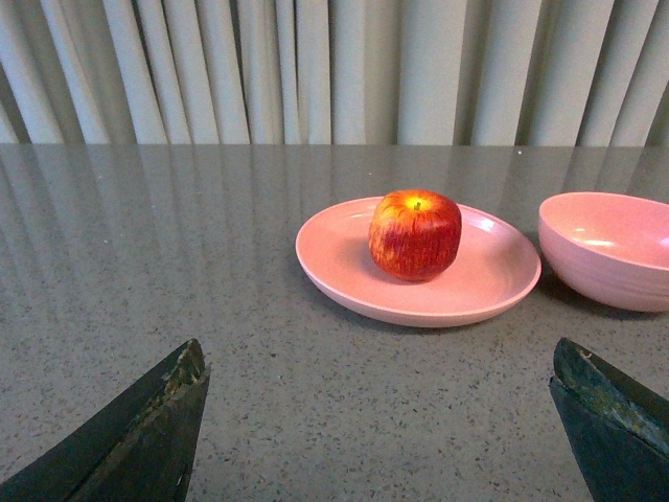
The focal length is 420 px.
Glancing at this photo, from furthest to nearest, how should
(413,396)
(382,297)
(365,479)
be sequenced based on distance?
(382,297) → (413,396) → (365,479)

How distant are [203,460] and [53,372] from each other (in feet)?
0.402

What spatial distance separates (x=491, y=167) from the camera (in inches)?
24.51

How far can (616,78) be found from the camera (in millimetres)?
651

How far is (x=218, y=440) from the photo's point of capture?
0.212 m

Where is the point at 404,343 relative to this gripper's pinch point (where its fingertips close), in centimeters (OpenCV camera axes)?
(3.7, 3.6, 17.5)

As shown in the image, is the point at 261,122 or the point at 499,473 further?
the point at 261,122

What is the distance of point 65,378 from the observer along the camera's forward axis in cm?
24.9

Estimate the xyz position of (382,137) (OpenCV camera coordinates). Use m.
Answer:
(0.085, -0.213, 0.744)

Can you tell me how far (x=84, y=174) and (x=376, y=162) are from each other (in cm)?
42.5

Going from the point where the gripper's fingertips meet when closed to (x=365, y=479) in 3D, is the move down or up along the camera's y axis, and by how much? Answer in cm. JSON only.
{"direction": "down", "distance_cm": 8.3}

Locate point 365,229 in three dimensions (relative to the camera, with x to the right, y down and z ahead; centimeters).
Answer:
(3.0, -2.6, 40.3)

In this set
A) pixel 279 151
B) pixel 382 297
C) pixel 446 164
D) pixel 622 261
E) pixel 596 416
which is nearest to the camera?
pixel 596 416

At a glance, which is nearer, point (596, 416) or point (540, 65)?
point (596, 416)

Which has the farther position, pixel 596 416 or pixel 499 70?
pixel 499 70

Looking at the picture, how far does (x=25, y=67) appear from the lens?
655mm

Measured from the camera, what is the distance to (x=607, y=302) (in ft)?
0.958

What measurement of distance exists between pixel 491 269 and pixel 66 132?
75.1cm

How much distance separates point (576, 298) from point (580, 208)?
0.297ft

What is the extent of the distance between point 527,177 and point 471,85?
217mm

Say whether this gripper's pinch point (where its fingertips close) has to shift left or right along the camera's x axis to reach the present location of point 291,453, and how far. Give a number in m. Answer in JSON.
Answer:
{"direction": "left", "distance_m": 0.030}

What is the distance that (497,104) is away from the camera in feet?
2.255

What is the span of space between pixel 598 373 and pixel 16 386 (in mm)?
293

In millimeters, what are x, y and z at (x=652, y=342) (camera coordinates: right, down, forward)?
(217, 58, 281)

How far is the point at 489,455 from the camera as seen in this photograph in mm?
205

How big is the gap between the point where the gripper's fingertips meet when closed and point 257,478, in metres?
0.132

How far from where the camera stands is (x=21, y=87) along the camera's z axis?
0.668 meters
